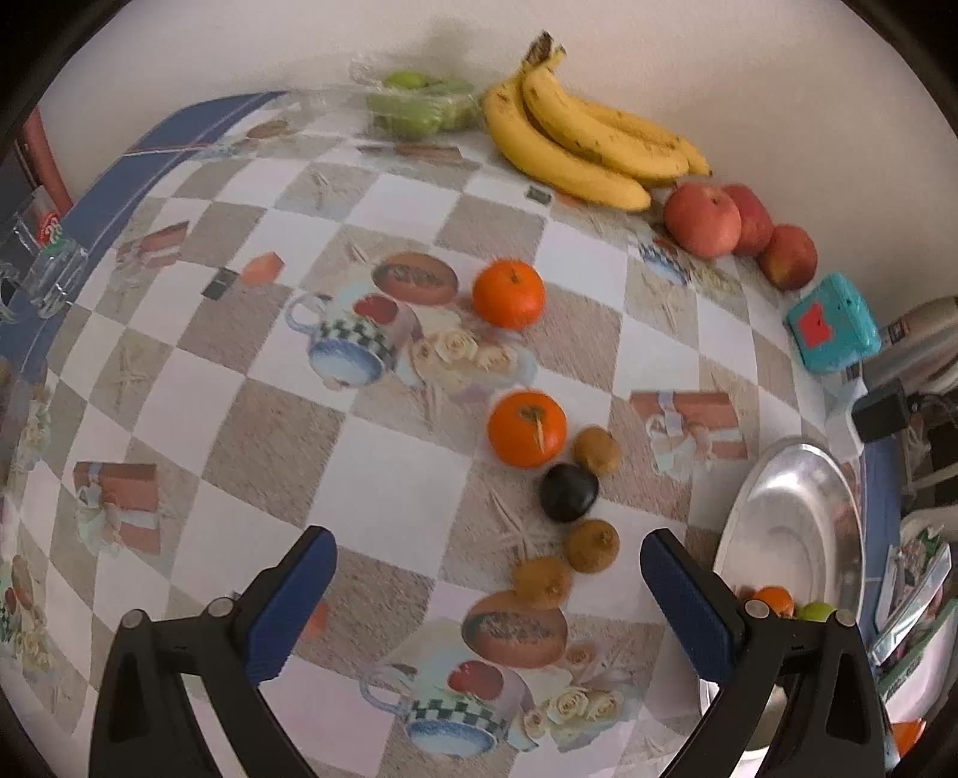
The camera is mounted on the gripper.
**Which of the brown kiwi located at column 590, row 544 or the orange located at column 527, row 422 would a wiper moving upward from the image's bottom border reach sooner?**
The brown kiwi

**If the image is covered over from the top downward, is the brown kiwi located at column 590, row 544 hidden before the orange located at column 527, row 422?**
No

